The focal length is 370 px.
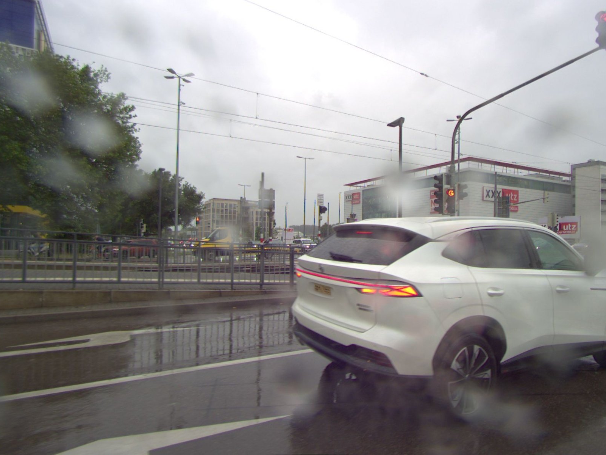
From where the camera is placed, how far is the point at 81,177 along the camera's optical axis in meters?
31.1

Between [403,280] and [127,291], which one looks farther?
[127,291]

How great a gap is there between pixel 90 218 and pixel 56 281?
98.5 ft

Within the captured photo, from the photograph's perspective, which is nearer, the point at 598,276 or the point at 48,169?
the point at 598,276

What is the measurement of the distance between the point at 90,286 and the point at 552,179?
35688 mm

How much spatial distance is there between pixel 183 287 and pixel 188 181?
49006 millimetres

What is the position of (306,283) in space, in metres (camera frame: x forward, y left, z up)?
(3.55, -0.04, -0.51)

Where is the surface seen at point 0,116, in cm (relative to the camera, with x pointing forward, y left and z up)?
(3139, 2455, 864)

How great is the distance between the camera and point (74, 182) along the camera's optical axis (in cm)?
3015

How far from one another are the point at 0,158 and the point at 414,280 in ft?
124

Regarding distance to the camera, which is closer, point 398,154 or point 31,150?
point 398,154

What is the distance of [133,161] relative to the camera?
1334 inches

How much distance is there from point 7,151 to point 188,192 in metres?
23.9

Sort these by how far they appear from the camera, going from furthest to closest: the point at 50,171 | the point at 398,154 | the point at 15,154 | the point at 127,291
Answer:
the point at 50,171, the point at 15,154, the point at 398,154, the point at 127,291

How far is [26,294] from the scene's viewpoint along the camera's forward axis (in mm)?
6248

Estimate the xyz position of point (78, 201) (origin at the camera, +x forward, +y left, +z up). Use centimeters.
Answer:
(3513, 2060, 230)

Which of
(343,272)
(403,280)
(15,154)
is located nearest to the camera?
(403,280)

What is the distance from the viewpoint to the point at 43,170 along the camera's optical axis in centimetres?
2808

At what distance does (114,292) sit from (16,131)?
125ft

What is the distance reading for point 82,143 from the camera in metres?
32.8

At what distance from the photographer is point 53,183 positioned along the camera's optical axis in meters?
30.3

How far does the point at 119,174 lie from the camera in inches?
1545

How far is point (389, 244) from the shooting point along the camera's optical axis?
290 centimetres
